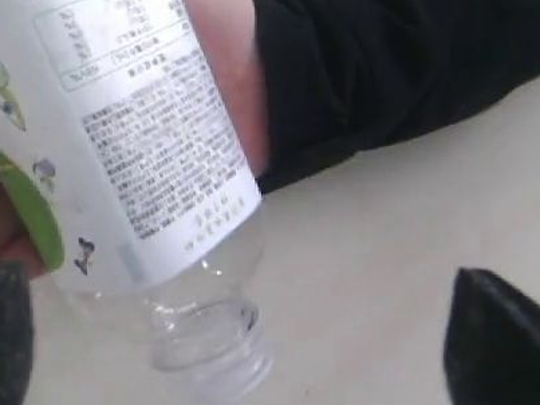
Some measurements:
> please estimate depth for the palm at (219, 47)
roughly 213 mm
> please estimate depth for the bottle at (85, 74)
roughly 146 mm
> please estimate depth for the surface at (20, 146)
roughly 154 mm
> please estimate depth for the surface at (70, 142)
roughly 150 mm
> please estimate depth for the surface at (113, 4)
roughly 146 mm
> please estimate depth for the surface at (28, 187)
roughly 160 mm
